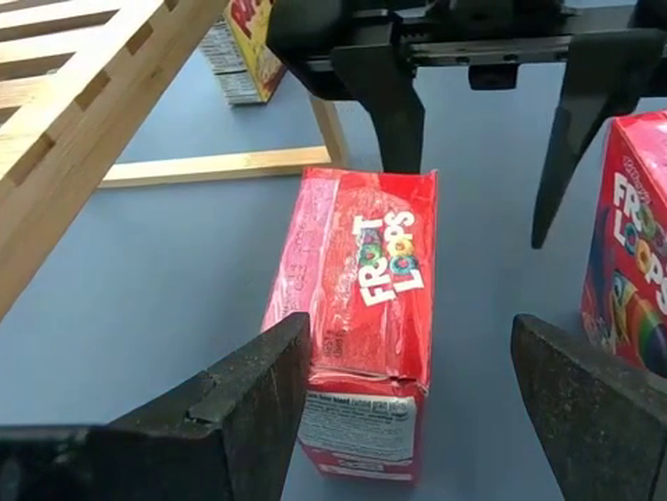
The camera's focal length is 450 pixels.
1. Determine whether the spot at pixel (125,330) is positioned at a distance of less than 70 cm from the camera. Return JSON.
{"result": true}
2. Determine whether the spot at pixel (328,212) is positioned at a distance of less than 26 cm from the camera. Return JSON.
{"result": true}
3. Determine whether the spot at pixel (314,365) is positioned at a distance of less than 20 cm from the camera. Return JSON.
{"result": true}
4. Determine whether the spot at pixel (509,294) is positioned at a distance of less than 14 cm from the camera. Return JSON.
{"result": false}
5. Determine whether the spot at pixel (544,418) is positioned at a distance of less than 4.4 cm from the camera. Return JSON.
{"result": false}
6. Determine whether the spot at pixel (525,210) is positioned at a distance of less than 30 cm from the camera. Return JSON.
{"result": true}
